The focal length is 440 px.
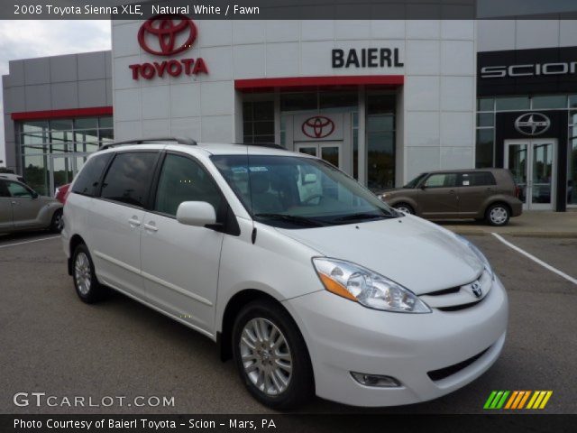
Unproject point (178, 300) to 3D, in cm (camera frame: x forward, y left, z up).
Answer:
(349, 87, -67)

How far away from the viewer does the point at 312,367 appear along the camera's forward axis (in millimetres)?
2549

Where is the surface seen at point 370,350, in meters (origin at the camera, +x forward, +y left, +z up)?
(2.35, -0.43, -0.71)

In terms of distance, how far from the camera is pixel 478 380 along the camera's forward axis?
10.5 feet

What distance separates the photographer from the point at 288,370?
2.66m

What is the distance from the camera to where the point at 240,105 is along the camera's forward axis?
17.3 meters

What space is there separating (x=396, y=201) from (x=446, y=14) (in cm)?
795

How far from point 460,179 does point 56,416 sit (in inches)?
472

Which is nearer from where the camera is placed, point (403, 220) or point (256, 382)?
point (256, 382)

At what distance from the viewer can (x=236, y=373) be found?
333cm

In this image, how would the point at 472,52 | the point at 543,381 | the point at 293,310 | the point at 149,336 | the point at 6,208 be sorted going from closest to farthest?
the point at 293,310, the point at 543,381, the point at 149,336, the point at 6,208, the point at 472,52

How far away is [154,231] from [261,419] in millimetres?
1772

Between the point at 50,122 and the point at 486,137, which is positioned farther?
the point at 50,122

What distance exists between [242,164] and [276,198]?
450 millimetres

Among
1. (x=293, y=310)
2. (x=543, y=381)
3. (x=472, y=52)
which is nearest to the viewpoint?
(x=293, y=310)

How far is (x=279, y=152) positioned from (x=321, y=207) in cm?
88

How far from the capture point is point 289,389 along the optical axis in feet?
8.67

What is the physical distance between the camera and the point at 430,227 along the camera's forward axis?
3.60 m

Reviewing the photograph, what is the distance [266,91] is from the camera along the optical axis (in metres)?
17.4

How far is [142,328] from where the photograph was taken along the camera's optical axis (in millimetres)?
4262

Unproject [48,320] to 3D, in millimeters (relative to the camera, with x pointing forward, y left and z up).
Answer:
(4562, 2485, -1077)

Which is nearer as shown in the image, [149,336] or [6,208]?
[149,336]

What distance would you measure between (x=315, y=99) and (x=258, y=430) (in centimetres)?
1663
